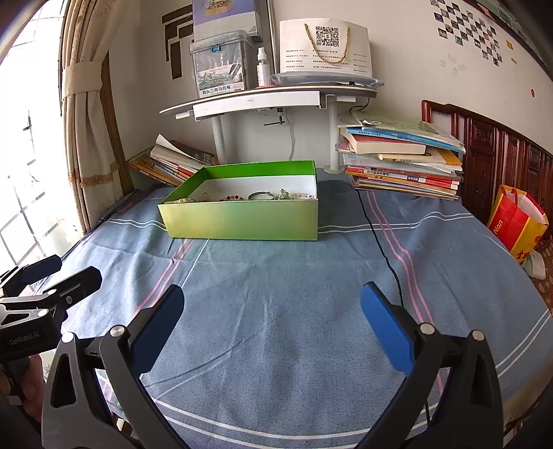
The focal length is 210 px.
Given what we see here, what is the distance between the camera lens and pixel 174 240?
0.374 meters

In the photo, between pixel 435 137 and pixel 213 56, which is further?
pixel 213 56

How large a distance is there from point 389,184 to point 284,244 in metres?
0.298

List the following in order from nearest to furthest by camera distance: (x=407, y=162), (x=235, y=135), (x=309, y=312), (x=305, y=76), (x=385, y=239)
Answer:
1. (x=309, y=312)
2. (x=385, y=239)
3. (x=305, y=76)
4. (x=407, y=162)
5. (x=235, y=135)

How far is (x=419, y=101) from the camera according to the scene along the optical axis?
19.45 inches

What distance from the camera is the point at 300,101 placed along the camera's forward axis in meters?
0.331

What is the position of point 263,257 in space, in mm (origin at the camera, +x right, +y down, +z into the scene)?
(-15, 49, 315)

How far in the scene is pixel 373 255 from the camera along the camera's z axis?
29.1 centimetres

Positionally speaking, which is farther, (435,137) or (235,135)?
(235,135)

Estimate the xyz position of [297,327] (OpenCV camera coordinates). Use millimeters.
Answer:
(26, 111, 211)

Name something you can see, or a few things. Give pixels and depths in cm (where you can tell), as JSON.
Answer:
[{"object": "green box", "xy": [242, 218], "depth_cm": 32.8}, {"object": "black cable", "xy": [382, 252]}]

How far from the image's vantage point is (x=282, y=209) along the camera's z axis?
31.0cm

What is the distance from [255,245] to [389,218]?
10.11 inches

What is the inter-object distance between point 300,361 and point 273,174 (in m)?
0.406

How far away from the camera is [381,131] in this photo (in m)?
0.368

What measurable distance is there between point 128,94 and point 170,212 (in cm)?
55.4

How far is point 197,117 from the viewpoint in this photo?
1.212 ft

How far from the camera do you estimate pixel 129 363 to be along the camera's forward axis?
48 millimetres
